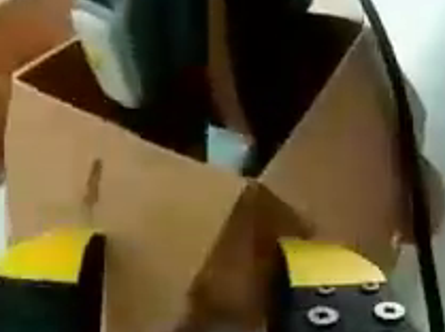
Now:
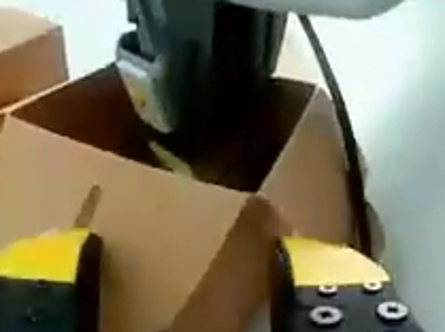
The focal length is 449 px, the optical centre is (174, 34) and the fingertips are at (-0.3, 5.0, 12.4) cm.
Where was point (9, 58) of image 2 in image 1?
[19, 6]
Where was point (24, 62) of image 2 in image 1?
[35, 10]
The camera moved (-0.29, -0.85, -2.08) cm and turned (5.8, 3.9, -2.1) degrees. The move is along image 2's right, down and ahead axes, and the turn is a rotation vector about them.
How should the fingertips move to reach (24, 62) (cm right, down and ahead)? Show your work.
In image 1: (35, 10)
Lens distortion: too large to triangulate
Depth ~ 25.1 cm
Right of the camera ~ -8.7 cm
Down from the camera ~ 1.6 cm
From the fingertips = (right, down, depth) - fingertips = (-8.7, 1.6, 25.1) - (-0.3, 5.0, 12.4) = (-8.4, -3.4, 12.7) cm
Between the fingers? no
